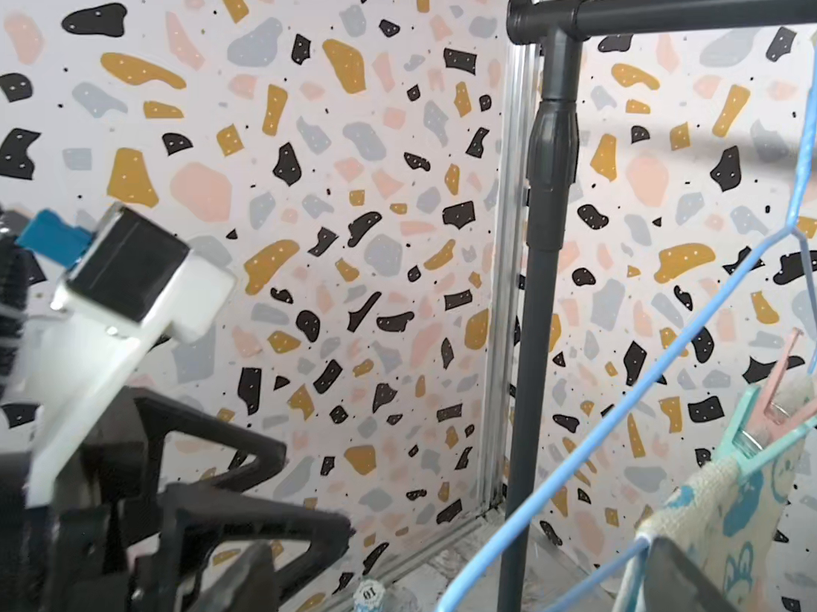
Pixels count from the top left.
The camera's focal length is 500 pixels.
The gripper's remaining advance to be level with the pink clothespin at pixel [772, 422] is 146 millimeters.
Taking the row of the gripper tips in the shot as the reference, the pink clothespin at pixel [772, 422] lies above it.
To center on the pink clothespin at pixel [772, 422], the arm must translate right.
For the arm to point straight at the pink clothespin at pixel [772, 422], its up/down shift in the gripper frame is 94 millimeters down.
